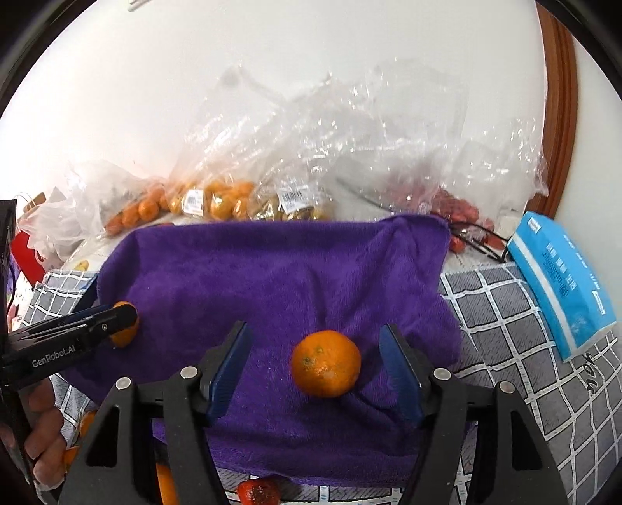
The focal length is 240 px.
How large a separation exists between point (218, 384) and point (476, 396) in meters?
0.089

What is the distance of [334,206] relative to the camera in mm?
278

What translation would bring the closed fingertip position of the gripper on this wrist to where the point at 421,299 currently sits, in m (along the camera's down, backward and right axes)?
(-0.013, -0.023, 0.072)

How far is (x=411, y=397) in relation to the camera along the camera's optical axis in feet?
0.222

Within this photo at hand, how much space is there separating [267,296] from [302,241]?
0.221ft

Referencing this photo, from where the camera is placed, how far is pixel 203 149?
30.0 cm

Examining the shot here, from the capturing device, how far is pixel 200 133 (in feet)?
0.938

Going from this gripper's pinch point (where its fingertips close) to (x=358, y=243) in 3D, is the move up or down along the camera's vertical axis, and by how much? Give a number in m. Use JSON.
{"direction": "up", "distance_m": 0.057}

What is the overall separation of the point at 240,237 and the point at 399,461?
0.780ft

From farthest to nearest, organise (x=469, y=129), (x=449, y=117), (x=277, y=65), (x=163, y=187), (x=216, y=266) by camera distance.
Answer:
1. (x=163, y=187)
2. (x=469, y=129)
3. (x=277, y=65)
4. (x=216, y=266)
5. (x=449, y=117)

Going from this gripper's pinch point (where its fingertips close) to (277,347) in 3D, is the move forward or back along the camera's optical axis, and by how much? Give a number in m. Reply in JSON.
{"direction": "forward", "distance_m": 0.038}

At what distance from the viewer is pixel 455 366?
0.468 ft

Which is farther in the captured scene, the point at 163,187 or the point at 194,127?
the point at 163,187

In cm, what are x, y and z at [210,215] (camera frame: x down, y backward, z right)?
(-6.9, -30.9, -14.7)

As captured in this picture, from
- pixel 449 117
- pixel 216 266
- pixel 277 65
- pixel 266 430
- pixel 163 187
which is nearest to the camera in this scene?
pixel 266 430

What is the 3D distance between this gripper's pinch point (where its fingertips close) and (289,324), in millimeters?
59

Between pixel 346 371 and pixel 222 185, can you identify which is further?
pixel 222 185

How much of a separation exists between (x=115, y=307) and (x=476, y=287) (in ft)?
1.114

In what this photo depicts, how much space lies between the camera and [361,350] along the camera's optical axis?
16.2 centimetres

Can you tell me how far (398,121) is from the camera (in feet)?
0.568

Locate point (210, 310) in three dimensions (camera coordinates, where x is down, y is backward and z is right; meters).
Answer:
(0.040, -0.196, -0.093)

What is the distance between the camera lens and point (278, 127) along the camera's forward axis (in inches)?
11.32

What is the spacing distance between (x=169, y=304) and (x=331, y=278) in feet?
0.520

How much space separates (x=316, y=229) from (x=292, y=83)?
0.253 m

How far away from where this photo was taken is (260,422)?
0.409 feet

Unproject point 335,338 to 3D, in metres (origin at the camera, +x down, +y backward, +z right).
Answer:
(0.043, -0.134, 0.011)

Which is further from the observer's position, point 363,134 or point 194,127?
point 194,127
